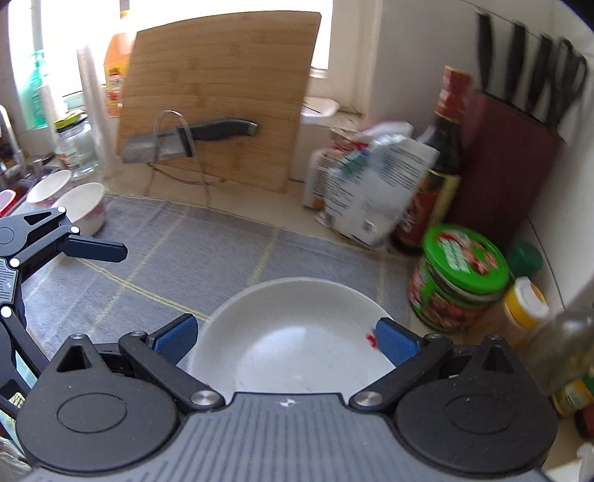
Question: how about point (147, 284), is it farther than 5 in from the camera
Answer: Yep.

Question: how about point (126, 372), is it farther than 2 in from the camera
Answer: Yep.

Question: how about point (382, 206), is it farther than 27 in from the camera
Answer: Nope.

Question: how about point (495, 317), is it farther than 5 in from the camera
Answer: Yep.

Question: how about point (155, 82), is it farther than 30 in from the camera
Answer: Nope.

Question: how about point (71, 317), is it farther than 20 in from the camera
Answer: Nope.

